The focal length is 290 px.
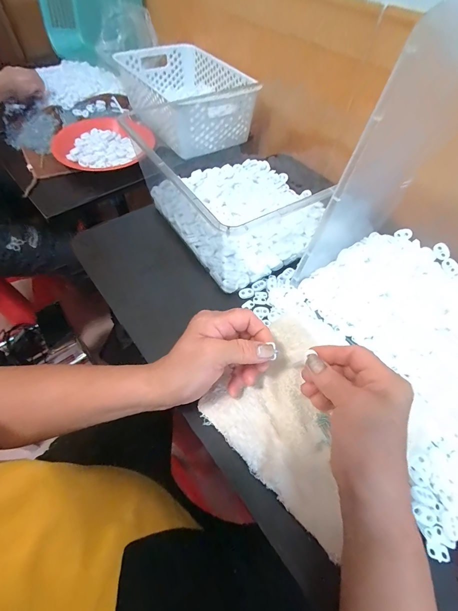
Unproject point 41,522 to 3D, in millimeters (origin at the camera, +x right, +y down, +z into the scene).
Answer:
(-135, 156, 205)

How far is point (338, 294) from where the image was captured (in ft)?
1.282

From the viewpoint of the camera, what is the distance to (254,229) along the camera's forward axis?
439 mm

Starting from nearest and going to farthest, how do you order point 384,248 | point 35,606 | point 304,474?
point 35,606, point 304,474, point 384,248

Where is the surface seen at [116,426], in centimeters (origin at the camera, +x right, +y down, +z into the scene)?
(-20.6, 22.1, 52.3)

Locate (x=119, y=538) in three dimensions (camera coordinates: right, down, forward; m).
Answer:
(-0.092, 0.195, 0.238)

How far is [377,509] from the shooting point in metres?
0.205

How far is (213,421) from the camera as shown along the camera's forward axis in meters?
0.305

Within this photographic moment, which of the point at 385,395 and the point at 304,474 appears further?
the point at 304,474

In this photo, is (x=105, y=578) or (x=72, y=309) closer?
(x=105, y=578)

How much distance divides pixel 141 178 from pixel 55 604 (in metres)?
0.583

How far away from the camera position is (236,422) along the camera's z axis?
30.0 centimetres

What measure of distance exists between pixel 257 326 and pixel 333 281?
0.169 meters

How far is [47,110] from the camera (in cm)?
63.4

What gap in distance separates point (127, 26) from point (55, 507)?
92.1cm

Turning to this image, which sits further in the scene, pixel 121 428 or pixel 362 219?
pixel 121 428

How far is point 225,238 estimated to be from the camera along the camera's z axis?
1.412ft

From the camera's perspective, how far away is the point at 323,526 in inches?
10.08

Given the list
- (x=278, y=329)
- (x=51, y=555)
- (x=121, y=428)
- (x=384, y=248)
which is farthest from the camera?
(x=121, y=428)

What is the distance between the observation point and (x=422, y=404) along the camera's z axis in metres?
0.316

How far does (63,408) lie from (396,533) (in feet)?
0.979

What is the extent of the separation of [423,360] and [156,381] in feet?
1.012

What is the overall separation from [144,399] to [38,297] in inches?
30.77
